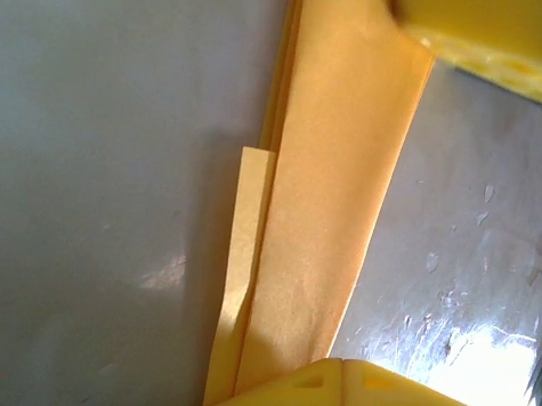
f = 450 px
Query: Say the move that gets the fingers lined up with the paper @ (352, 75).
Result: Right by 0.1 inches, up by 2.3 inches
Query: How much more must the gripper move forward for its fingers to be level with the paper @ (352, 75)?
Result: 1.1 inches
